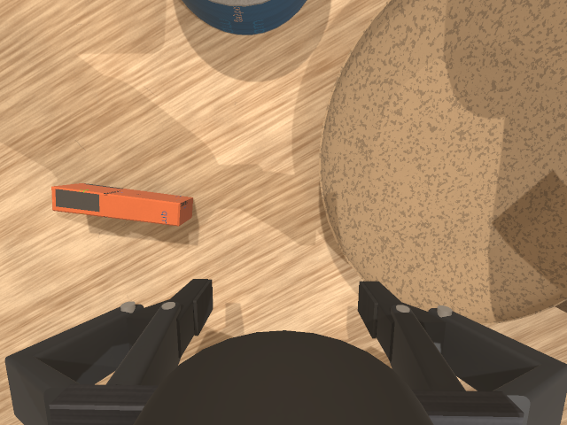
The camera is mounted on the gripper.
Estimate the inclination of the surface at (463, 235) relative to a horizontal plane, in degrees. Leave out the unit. 0
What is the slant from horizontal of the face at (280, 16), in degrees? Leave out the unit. 90
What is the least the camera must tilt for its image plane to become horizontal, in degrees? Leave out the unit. 12
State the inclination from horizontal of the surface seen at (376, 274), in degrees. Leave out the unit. 39
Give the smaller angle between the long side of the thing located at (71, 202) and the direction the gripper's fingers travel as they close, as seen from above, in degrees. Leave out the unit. 8
